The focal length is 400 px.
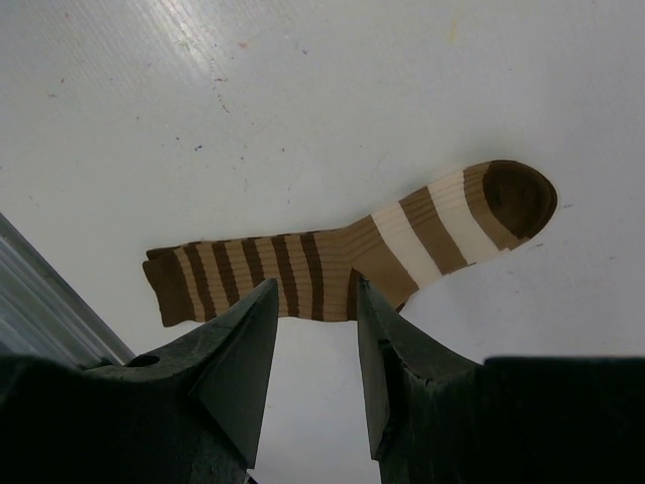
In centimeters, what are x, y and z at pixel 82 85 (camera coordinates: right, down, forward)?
(-17.6, -11.0, 27.8)

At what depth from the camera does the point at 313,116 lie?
27.8 centimetres

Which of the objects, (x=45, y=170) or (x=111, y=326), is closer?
(x=45, y=170)

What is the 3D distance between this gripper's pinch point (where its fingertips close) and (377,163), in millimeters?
164

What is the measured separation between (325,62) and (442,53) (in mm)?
77

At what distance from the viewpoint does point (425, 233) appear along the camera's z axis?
0.990 ft

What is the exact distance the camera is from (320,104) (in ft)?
0.900

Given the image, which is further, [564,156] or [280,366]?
[280,366]

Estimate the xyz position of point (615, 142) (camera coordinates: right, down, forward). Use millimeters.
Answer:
(198, -68, 273)

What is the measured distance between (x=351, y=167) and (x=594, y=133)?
169 mm

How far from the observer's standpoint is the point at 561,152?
10.94 inches

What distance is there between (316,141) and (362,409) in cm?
26.8

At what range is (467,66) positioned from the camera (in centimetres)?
25.8

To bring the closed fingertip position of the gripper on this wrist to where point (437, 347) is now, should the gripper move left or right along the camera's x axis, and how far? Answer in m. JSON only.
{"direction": "right", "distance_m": 0.029}

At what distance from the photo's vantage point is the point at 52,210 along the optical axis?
1.056 ft

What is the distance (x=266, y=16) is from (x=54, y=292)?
30.2 cm

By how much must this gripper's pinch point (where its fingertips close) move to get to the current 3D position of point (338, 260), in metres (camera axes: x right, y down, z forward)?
(0.011, -0.002, 0.166)

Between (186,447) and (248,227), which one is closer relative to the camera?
(186,447)

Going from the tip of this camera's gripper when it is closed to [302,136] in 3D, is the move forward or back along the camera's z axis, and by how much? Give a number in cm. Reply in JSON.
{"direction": "forward", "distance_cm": 13.5}

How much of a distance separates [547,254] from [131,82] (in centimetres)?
33.6

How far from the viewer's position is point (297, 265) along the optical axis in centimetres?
32.1

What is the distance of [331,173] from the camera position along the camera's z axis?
295 mm

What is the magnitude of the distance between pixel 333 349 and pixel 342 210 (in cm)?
13.7

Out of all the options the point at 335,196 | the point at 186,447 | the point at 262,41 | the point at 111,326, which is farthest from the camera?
the point at 111,326

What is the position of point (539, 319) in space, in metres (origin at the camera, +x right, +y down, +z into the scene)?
(0.179, 0.068, 0.338)

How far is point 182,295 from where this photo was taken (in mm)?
339

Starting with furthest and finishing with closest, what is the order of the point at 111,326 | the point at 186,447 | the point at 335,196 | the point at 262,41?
the point at 111,326 > the point at 335,196 > the point at 262,41 > the point at 186,447
